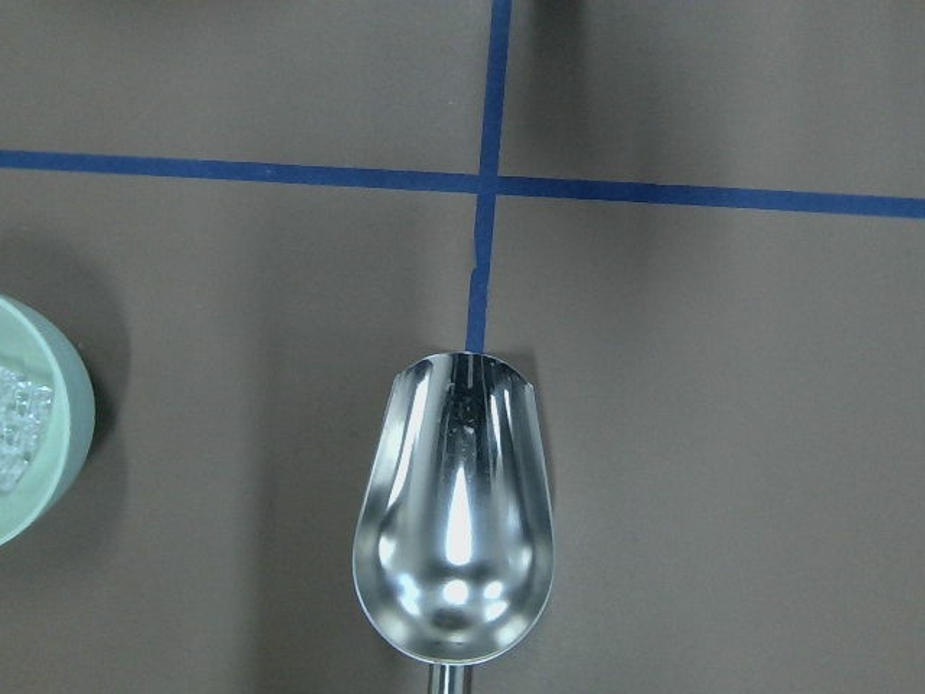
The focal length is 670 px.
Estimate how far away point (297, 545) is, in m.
0.372
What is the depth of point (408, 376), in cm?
34.6
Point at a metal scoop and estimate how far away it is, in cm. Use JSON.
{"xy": [454, 528], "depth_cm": 33.0}
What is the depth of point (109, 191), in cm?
37.1
